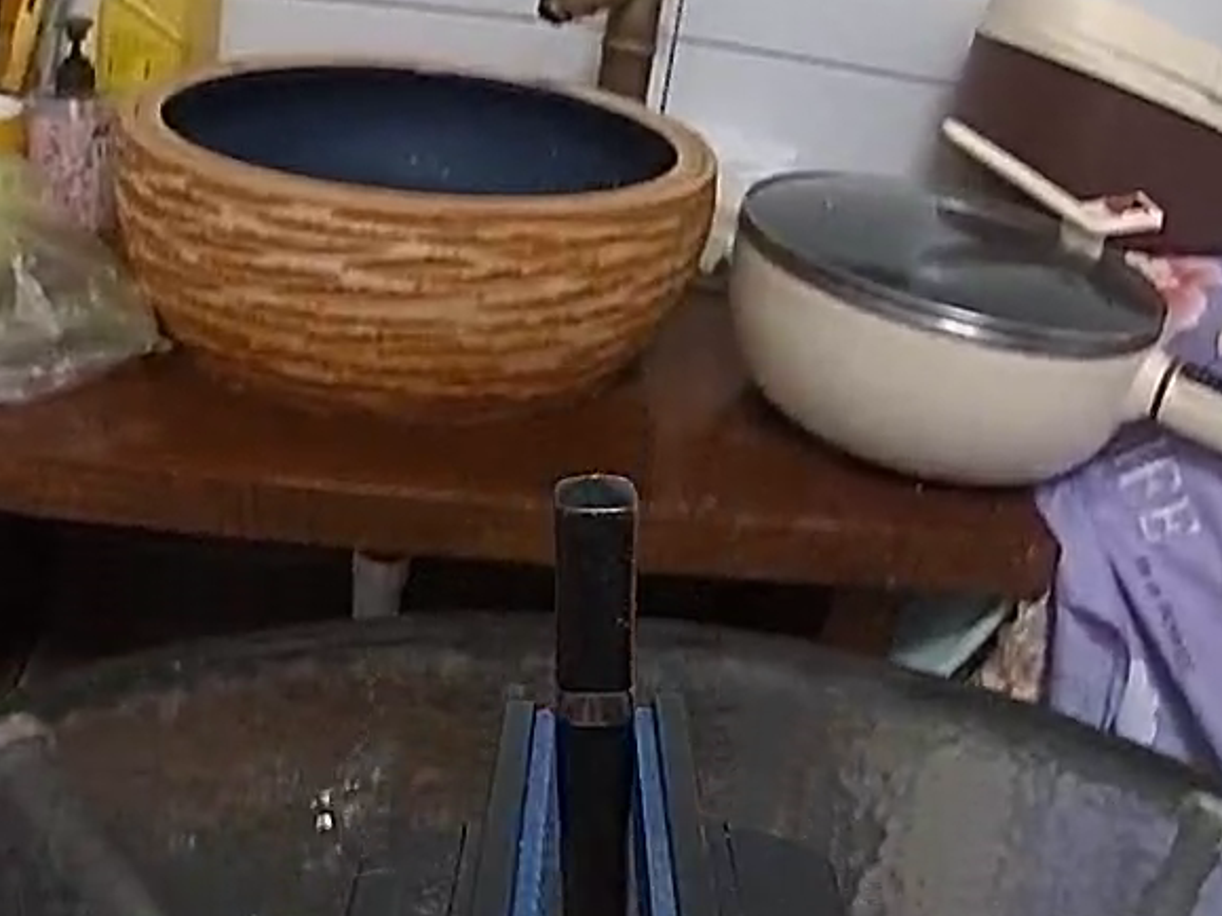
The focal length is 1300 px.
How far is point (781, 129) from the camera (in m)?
1.097
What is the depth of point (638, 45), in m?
0.970
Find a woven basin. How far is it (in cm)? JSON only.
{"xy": [397, 243], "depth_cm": 65.4}
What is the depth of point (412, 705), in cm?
52.6
